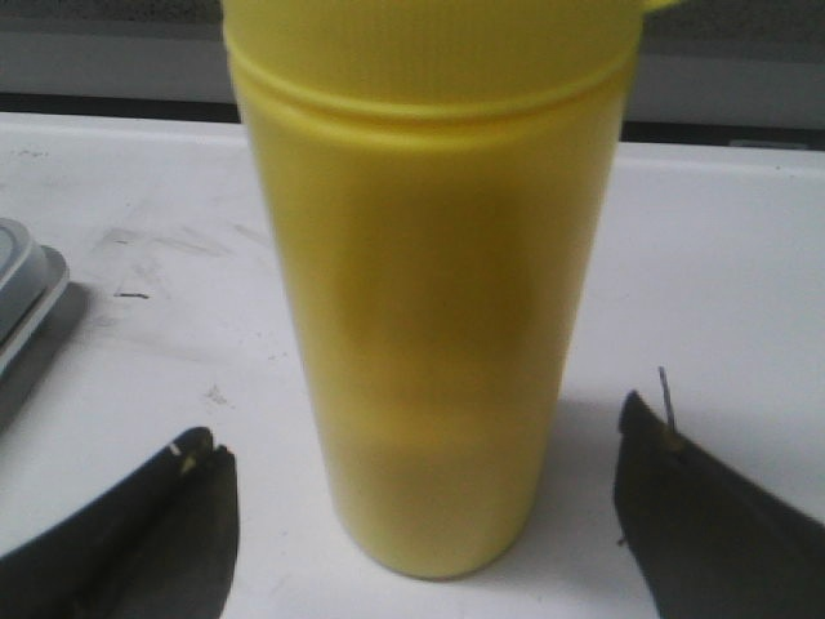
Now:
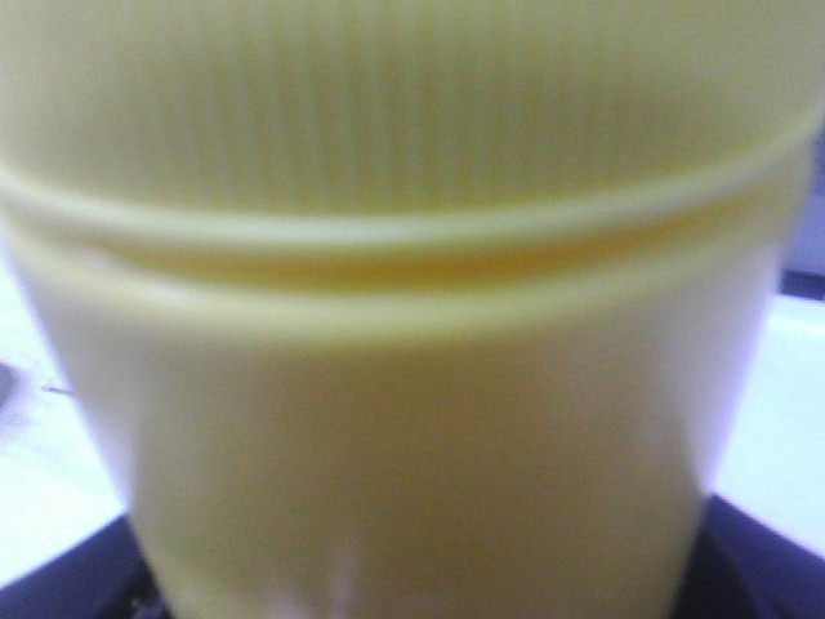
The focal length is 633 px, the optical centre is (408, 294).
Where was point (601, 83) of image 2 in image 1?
out of view
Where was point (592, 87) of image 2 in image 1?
out of view
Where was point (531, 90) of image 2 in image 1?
out of view
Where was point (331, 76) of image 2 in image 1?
out of view
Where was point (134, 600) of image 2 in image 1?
on the gripper
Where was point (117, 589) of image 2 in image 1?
on the gripper
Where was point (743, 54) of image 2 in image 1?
out of view
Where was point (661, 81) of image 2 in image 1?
out of view
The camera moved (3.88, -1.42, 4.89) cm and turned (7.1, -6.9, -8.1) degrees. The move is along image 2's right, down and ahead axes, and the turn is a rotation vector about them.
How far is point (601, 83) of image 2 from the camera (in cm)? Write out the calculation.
In image 1: out of view, so can't triangulate
Depth by eye ≈ 15.5 cm
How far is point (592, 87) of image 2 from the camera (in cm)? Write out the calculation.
In image 1: out of view, so can't triangulate
Depth by eye ≈ 15.5 cm
